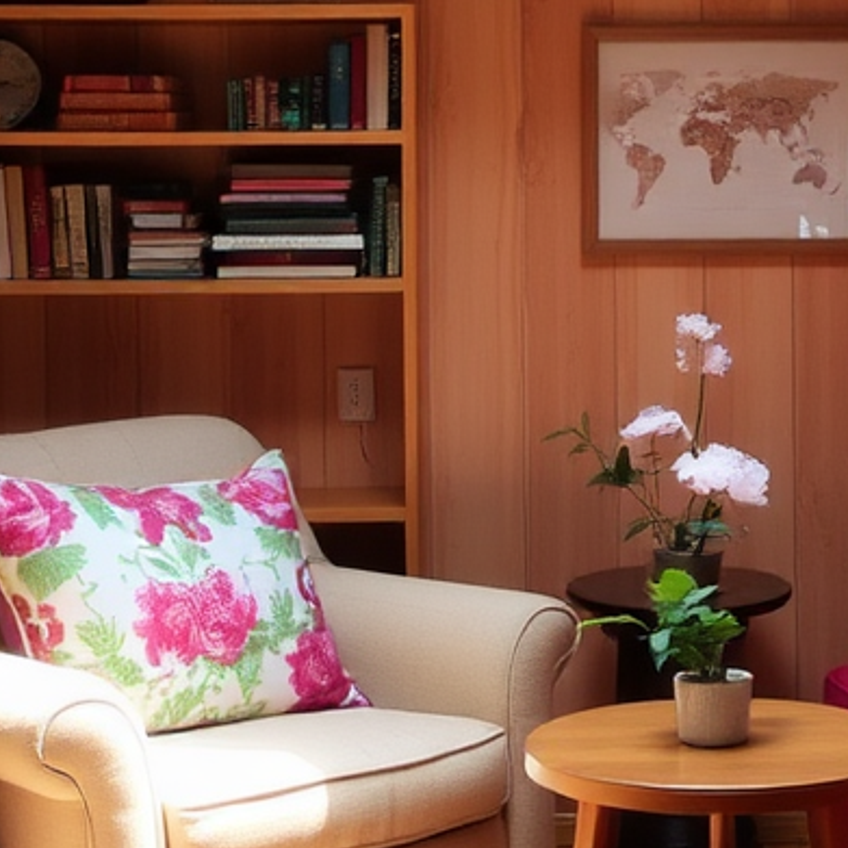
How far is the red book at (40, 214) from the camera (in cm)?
430.5
